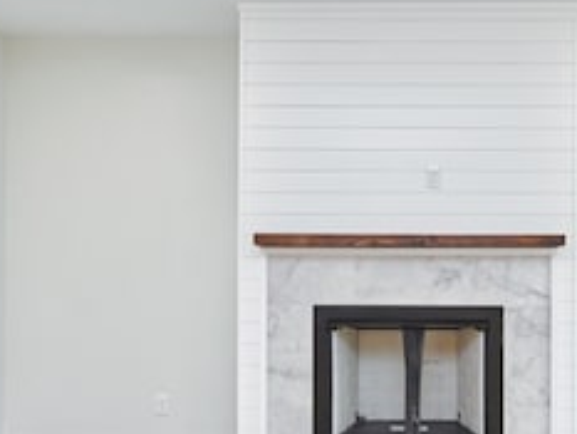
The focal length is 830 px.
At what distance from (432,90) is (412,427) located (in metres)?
1.74

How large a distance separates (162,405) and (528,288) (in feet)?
7.28

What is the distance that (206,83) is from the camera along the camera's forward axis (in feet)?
16.2

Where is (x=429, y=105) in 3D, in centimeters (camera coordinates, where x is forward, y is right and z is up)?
(412, 72, 56)

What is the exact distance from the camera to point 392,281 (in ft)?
13.7

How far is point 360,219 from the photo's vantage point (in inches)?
164

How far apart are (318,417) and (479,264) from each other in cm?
112

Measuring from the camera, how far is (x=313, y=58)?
4.20 m

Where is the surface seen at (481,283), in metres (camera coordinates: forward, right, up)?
(4.09, 0.98, -0.34)

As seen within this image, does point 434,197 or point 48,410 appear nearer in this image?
point 434,197

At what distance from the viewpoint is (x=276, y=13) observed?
13.8ft

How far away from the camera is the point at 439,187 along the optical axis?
4108 mm

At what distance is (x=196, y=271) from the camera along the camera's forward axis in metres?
4.88

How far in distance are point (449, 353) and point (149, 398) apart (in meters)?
1.76

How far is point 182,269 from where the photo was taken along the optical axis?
4890 millimetres

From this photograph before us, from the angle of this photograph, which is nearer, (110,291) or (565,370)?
(565,370)

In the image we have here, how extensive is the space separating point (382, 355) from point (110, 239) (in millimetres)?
1721

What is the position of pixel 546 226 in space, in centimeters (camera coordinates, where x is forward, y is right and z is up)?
(402, 129, -5)

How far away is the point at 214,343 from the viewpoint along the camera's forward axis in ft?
15.9

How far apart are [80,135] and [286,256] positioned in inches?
61.3
